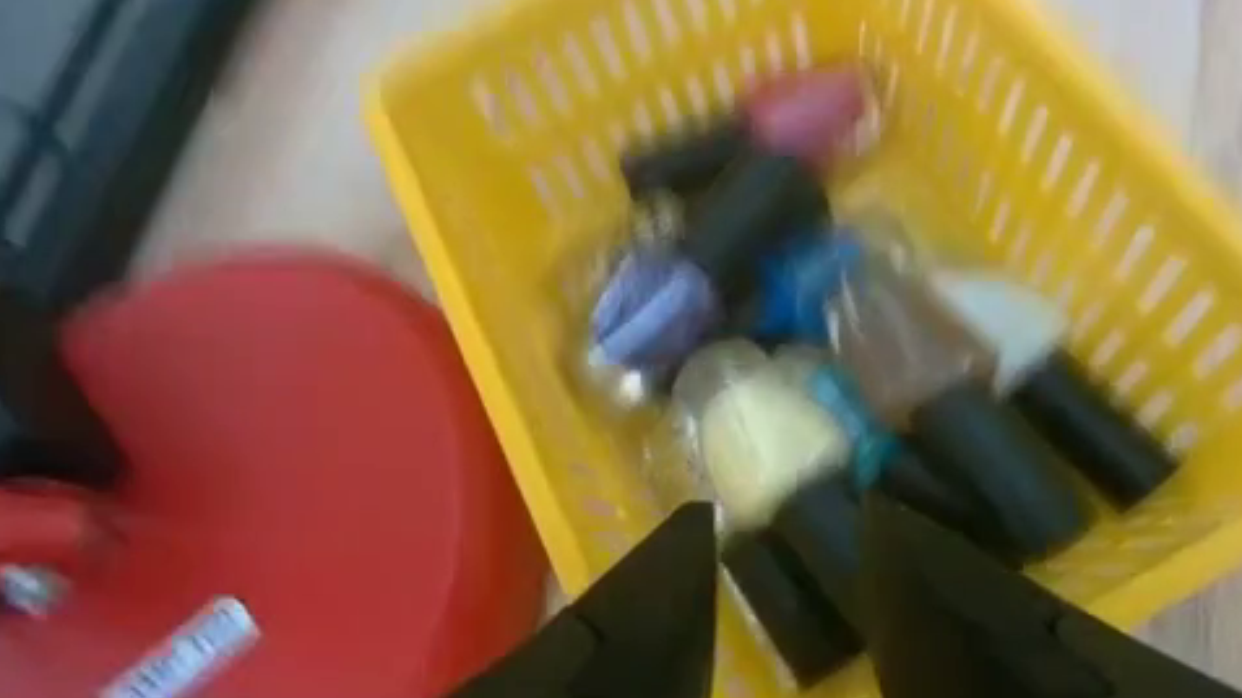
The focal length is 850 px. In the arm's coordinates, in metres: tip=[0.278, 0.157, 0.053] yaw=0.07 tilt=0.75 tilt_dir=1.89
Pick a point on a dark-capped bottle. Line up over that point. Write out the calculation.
Dark-capped bottle: at (798, 589)
Going straight down, the gripper lands at: (829, 573)
Offset right in the image ≈ -0.006 m
Offset up in the image ≈ -0.003 m
Image right, in the arm's axes = (cos(yaw), sin(yaw)) = (cos(0.07), sin(0.07)) = (0.998, 0.070)
Image up, in the arm's axes = (-sin(yaw), cos(yaw)) = (-0.070, 0.998)
Move = offset right × image right + offset up × image up = -0.006 × (0.998, 0.070) + (-0.003) × (-0.070, 0.998) = (-0.006, -0.003) m
Target = tip + move = (0.278, 0.157) + (-0.006, -0.003) = (0.272, 0.154) m
Distance to move = √((-0.006)² + (-0.003)²) = 0.007 m
Lined up before the move (within 0.02 m)? 0.007 < 0.02, so yes
